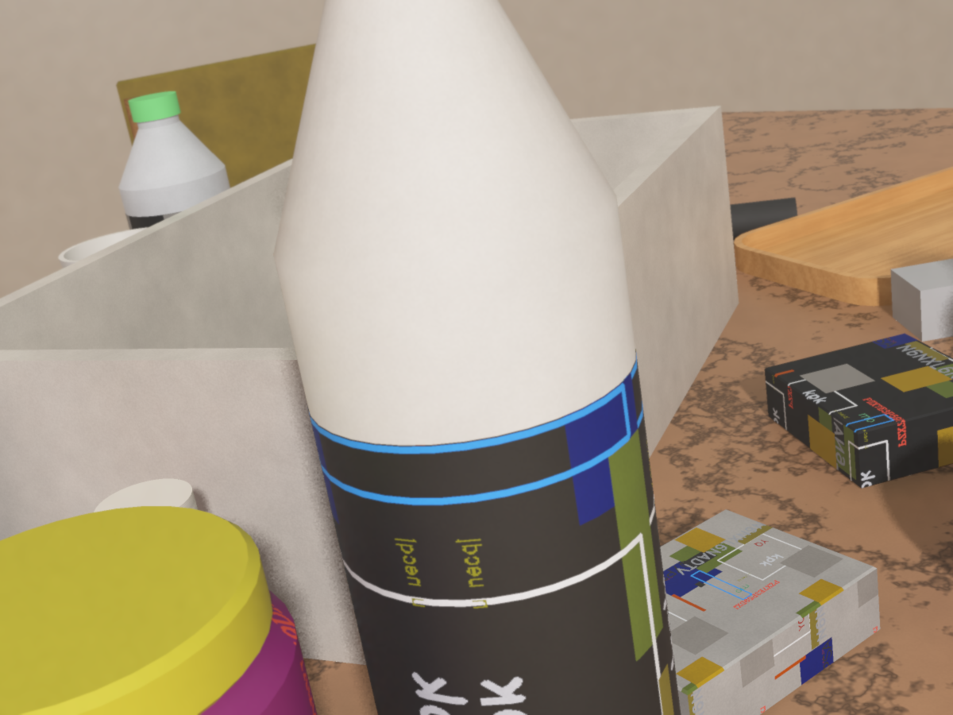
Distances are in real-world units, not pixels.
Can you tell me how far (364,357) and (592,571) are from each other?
0.069 m

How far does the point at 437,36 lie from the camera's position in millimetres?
235

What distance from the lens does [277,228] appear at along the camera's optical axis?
728 mm

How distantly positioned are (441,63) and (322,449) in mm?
88

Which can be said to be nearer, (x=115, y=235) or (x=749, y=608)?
(x=749, y=608)

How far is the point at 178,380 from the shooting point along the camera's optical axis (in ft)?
1.392

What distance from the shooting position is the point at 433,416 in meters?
0.243

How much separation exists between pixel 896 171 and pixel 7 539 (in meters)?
0.843

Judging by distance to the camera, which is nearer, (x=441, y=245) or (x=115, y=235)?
(x=441, y=245)

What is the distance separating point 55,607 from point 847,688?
25.7cm

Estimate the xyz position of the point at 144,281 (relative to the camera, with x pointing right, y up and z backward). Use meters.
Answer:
(-0.169, 0.038, -0.617)

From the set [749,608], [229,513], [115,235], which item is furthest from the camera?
[115,235]

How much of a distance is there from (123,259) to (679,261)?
0.277 m

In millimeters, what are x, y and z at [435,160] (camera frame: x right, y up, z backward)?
(-8, 38, -233)

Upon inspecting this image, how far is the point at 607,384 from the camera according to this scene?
256mm

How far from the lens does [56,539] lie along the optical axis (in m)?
0.263

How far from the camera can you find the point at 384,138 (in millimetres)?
235

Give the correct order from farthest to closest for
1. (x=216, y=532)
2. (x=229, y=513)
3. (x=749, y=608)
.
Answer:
(x=229, y=513) → (x=749, y=608) → (x=216, y=532)

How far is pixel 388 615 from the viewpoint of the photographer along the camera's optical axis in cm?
27.0

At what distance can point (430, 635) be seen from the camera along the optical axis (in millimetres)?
265

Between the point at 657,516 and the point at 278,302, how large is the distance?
0.309 metres

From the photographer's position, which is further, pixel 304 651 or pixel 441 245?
pixel 304 651

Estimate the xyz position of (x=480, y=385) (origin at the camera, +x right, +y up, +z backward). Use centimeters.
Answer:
(0.1, -0.6, -24.1)
